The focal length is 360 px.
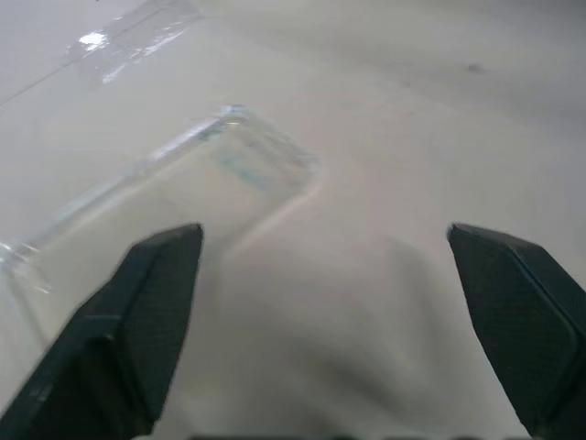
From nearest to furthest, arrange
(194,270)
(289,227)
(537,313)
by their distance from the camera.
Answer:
1. (537,313)
2. (194,270)
3. (289,227)

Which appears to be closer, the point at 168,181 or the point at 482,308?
the point at 482,308

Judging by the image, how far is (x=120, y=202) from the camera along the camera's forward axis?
0.518 feet

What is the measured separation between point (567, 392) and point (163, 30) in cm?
26.4

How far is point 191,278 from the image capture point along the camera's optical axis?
91 mm

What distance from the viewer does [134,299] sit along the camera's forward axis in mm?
63

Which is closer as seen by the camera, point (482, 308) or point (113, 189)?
point (482, 308)

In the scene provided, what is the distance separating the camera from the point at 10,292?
0.14 meters

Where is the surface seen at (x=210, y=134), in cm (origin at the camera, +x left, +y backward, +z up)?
(4.0, -17.5, 4.2)

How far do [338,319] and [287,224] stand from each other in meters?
0.05

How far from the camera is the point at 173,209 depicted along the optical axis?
155mm

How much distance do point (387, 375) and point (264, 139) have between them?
0.376 ft

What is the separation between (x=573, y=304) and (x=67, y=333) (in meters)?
0.09

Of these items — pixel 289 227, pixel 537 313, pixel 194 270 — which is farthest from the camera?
pixel 289 227

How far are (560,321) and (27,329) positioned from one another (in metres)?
0.16

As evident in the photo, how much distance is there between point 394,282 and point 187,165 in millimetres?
106

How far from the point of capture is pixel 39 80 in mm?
217

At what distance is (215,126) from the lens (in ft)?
0.58

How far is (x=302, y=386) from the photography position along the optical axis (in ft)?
0.33

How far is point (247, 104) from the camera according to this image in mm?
182

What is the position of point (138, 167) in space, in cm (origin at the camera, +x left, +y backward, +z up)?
(7.2, -16.7, 2.5)

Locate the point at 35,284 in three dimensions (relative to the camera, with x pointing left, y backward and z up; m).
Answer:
(0.101, -0.139, -0.025)
